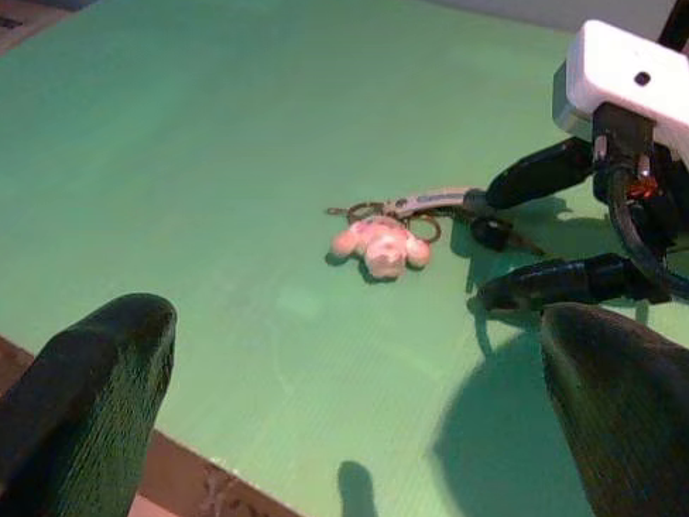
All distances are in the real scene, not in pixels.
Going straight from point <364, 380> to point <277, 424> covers 5 centimeters.
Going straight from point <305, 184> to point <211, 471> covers 19 centimeters.
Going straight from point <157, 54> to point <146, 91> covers 5 centimeters.
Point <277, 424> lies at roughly 26 centimeters from the camera.
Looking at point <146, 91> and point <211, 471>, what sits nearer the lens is point <211, 471>.
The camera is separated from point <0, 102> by 42 centimeters.
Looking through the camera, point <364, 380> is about 28 centimeters away.
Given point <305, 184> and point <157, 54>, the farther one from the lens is point <157, 54>.
